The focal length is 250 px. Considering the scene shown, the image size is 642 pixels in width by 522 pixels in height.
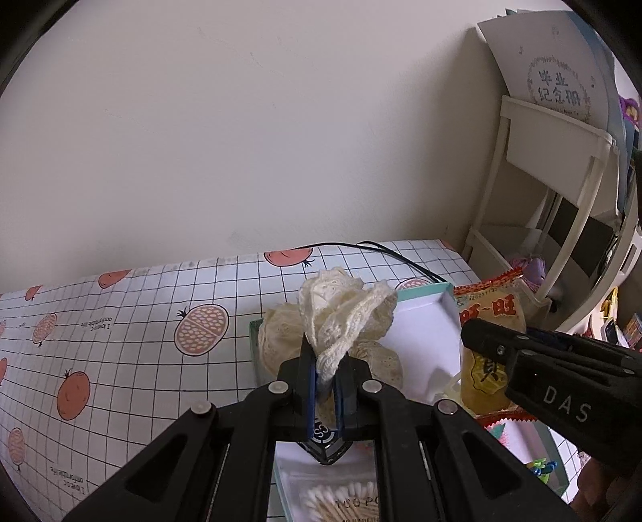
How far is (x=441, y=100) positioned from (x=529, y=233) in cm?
43.2

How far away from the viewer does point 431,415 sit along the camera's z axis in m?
0.06

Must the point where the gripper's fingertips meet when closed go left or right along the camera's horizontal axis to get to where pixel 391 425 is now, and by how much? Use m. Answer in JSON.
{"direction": "right", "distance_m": 0.020}

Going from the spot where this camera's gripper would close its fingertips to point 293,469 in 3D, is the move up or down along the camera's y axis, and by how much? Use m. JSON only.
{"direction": "down", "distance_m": 0.111}

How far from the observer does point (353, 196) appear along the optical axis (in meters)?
0.36

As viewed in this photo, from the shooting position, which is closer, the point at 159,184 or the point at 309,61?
the point at 309,61

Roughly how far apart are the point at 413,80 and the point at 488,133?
17.9 centimetres

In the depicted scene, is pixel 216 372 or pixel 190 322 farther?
pixel 190 322

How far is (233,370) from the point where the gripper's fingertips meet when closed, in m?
0.12

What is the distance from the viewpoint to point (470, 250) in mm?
437

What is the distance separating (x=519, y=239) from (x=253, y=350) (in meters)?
0.62

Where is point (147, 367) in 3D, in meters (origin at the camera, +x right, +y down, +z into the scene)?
(-0.178, 0.095, 0.196)

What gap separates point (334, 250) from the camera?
1.144ft

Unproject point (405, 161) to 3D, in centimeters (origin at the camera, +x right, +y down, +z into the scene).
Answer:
(13.0, -17.2, 33.4)

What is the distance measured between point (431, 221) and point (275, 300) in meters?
0.32

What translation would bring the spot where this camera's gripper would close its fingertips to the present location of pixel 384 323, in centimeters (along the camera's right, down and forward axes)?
(3.7, -0.7, 0.5)

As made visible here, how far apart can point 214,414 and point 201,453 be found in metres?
0.02

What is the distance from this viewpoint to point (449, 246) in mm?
378

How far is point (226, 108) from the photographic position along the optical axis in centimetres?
24.3

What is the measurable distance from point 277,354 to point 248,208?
0.885 feet

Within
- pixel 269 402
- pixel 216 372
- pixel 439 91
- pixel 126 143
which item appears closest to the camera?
pixel 269 402

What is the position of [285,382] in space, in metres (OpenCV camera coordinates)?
(-0.012, 0.038, 0.080)

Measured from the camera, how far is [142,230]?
1.025 ft

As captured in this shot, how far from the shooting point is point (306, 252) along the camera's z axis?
13.49 inches

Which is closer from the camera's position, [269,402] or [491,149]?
[269,402]

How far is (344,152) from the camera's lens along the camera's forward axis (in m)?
0.31

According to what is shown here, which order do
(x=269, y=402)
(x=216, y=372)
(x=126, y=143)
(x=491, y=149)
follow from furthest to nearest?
(x=491, y=149) → (x=126, y=143) → (x=216, y=372) → (x=269, y=402)
